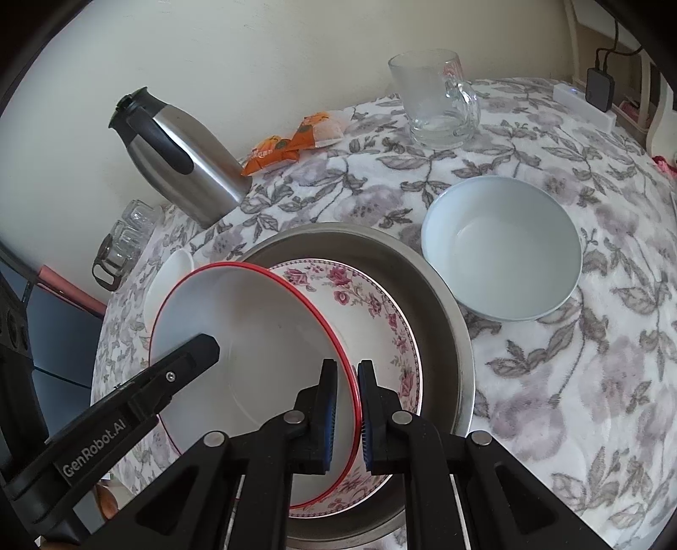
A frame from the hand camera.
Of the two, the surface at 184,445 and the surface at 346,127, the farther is the surface at 346,127.
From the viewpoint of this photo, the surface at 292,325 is 0.146 m away.
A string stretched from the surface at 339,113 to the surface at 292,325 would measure 0.356 m.
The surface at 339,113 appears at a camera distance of 0.330 m.
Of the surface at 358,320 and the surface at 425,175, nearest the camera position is the surface at 358,320.
